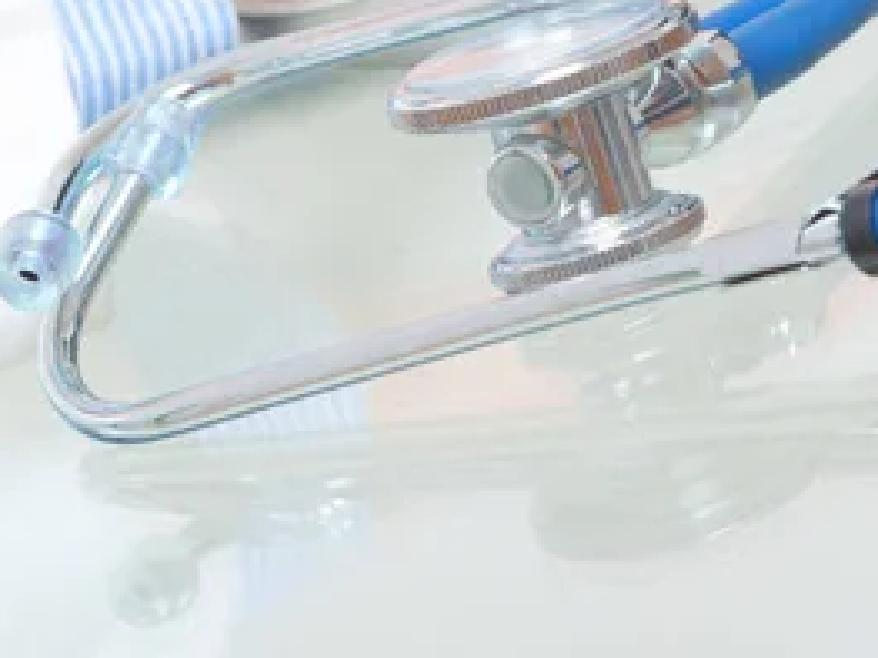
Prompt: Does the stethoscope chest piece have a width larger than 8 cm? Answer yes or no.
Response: no

